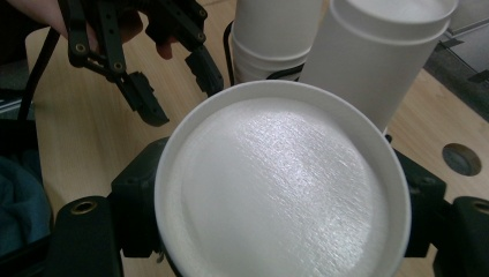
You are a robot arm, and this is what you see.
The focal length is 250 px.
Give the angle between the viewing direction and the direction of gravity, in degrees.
about 29 deg

